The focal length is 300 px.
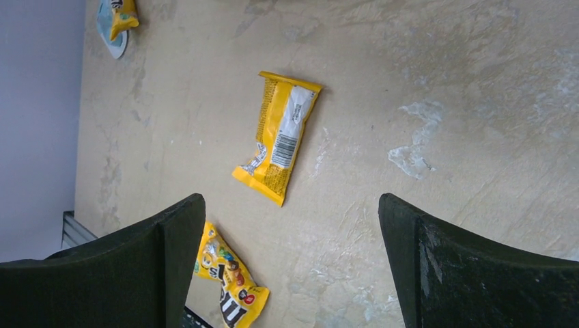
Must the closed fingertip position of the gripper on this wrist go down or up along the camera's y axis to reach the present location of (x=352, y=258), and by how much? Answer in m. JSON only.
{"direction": "down", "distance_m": 0.063}

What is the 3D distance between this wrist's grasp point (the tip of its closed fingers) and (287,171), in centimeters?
13.7

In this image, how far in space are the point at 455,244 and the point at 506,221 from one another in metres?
0.143

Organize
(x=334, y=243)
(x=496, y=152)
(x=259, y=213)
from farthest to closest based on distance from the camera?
(x=259, y=213) → (x=334, y=243) → (x=496, y=152)

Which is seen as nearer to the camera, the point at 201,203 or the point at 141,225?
the point at 141,225

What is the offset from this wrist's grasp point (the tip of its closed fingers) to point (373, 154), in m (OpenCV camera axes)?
(0.067, -0.028, 0.096)

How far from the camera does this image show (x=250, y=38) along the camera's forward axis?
0.334m

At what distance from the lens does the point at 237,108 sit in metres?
0.348

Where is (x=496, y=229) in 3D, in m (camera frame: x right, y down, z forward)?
(0.133, 0.040, 0.194)

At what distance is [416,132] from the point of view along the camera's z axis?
0.737ft

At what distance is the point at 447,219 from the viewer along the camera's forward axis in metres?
0.212

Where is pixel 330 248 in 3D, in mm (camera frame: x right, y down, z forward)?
(33, 72, 271)

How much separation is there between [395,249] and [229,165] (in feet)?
0.863

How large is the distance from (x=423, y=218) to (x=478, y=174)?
12.5 centimetres

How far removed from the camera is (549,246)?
0.178 m

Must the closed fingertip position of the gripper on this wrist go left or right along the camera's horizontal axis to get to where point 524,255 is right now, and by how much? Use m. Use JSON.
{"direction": "right", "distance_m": 0.059}

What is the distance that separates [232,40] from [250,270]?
27.0cm

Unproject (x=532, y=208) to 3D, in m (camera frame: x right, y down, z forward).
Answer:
(0.148, 0.024, 0.182)

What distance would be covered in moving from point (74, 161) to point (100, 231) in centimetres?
22.3

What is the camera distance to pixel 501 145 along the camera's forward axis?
192 millimetres

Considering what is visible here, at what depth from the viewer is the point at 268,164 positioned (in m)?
0.290

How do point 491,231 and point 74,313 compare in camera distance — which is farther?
point 491,231

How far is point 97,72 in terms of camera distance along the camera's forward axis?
0.614 metres

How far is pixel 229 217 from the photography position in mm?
357

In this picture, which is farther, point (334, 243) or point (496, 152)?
point (334, 243)

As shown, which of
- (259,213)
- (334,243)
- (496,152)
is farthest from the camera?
(259,213)

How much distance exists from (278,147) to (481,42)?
0.175 meters
